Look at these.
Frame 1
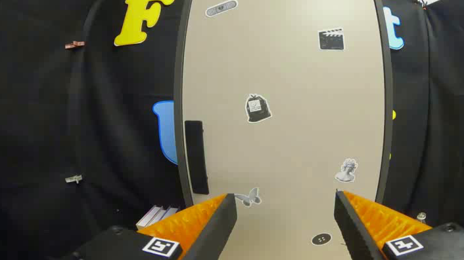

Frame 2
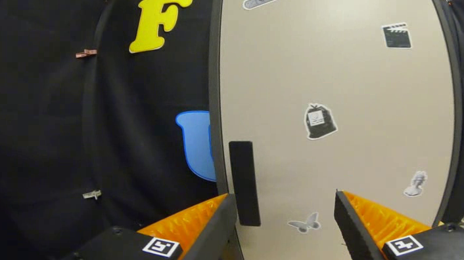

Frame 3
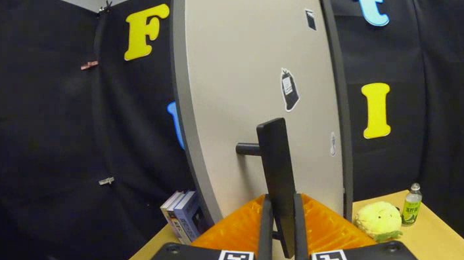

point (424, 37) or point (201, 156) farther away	Point (424, 37).
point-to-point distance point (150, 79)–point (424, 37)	140.3 cm.
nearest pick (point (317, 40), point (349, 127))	Point (317, 40).
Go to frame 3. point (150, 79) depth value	93.1 cm.
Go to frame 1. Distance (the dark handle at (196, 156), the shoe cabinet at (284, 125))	16.6 cm.
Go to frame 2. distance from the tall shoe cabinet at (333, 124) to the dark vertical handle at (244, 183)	15.7 cm.
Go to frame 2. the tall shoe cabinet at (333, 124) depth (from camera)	25.7 cm.
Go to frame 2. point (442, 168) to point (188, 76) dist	82.5 cm.
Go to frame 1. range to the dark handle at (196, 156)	38.0 cm.
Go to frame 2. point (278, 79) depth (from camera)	26.8 cm.
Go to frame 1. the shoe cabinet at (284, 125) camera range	34.5 cm.
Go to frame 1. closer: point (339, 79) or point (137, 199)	Point (339, 79).
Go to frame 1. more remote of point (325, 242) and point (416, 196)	Point (416, 196).
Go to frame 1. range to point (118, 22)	81.7 cm.
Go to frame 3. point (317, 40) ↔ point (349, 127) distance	21.4 cm.
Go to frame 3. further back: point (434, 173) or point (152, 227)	Point (152, 227).
